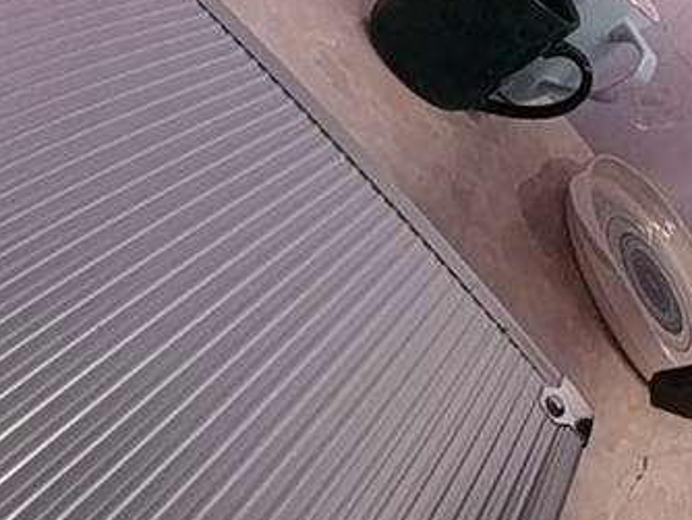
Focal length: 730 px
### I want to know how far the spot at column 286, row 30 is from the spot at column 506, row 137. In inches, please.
About 6.5 inches apart.

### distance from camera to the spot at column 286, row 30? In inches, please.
Depth: 13.4 inches.

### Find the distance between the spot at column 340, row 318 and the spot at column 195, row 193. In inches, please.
approx 1.6 inches

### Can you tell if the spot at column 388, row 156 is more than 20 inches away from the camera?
No.

